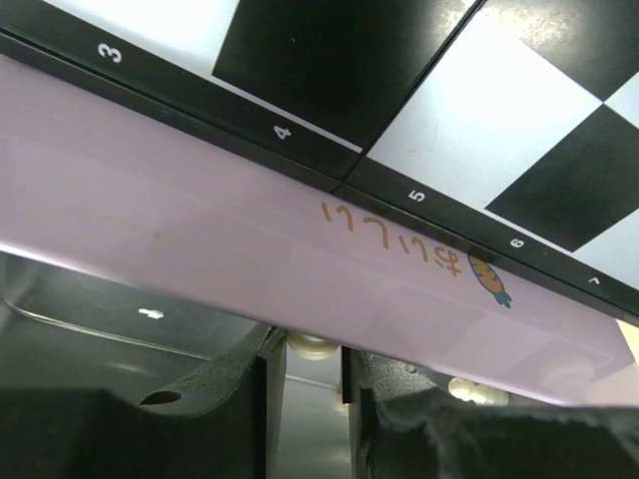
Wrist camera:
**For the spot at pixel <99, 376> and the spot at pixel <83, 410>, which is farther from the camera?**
The spot at pixel <99, 376>.

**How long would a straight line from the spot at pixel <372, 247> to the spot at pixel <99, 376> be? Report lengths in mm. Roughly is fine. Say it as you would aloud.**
One hundred thirty millimetres.

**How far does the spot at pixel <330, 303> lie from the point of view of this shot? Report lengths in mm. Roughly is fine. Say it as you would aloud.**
Seventy-nine millimetres.

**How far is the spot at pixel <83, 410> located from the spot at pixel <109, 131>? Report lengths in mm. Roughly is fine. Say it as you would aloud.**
Fifty-nine millimetres.

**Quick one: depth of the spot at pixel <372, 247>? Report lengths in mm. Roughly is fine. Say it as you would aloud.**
Ninety-four millimetres.

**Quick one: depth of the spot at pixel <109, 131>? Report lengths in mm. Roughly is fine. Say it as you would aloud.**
Seventy-nine millimetres.

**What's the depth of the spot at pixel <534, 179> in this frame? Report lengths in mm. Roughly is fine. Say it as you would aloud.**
Ninety millimetres.

